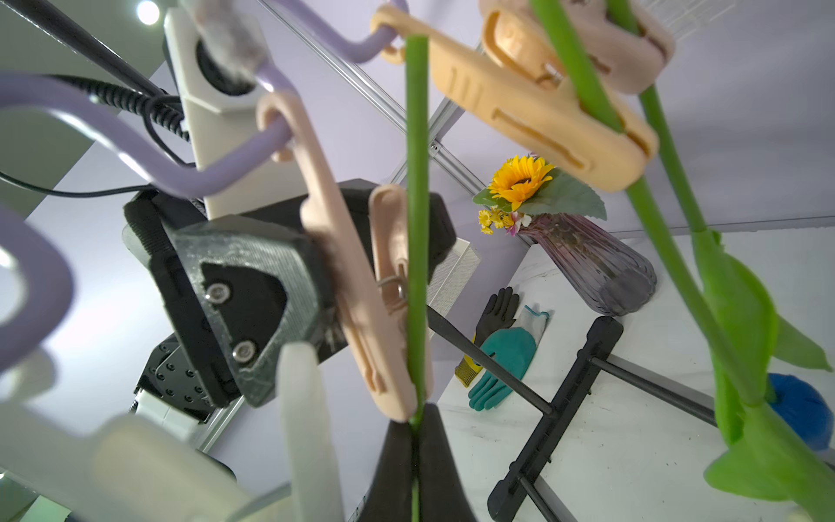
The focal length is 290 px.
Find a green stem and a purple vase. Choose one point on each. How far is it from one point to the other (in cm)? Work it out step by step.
Green stem: at (415, 42), depth ≈ 5.6 cm
Purple vase: at (610, 274), depth ≈ 42.0 cm
Difference in the image plane ≈ 29.1 cm
Depth difference = 42.0 - 5.6 = 36.4 cm
Straight-line distance = √(difference in the image plane² + depth difference²) = √(29.1² + 36.4²) = 46.6 cm
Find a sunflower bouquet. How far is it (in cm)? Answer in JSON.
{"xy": [532, 189], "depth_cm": 34.6}
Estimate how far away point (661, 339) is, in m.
0.377
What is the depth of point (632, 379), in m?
0.365
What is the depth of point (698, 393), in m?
0.314
